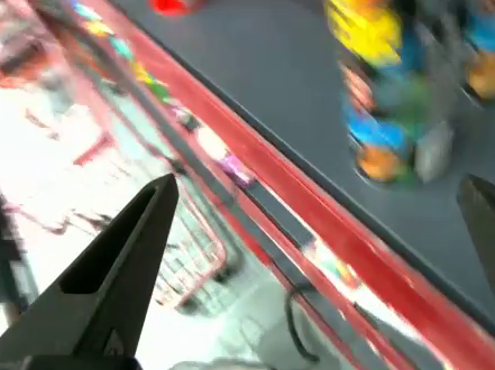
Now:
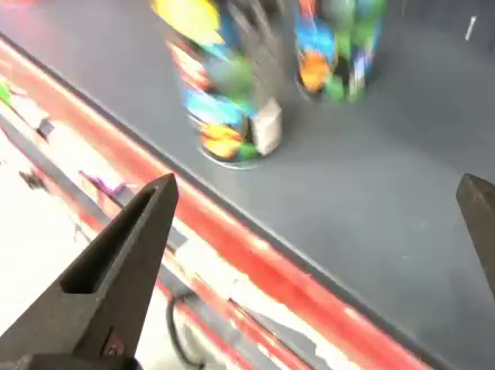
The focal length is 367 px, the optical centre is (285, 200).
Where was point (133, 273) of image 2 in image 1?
on the gripper
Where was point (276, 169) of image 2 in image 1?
[434, 194]
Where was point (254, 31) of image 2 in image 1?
[439, 45]
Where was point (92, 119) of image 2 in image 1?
[241, 131]
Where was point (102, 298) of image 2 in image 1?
on the gripper
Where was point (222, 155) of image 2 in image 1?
[378, 178]
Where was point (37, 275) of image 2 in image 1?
[179, 251]
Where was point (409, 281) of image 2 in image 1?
out of view
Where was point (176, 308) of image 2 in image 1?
[295, 299]
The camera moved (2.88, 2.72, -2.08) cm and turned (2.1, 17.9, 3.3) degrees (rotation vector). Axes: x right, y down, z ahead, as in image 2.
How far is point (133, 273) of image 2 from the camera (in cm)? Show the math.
Match in image 1: it moves with the camera, so can't triangulate
Depth ~ 8.7 cm
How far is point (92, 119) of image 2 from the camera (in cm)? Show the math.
Match in image 1: (241, 131)
Lens distortion: small
With the camera's turn undone = (241, 131) rotated by (-2.1, -17.9, -3.3) degrees = (113, 145)
Parallax in y = 145 - 119 = 26 px
Pixels from centre = 145 - 200 = -55 px
Depth = (focal length * move down - pixels from centre * move ahead) / parallax = (367 * 2.72 - (-55) * (-2.08)) / 26 = (998.24 - 114.4) / 26 = 883.84 / 26 = 34.0 cm
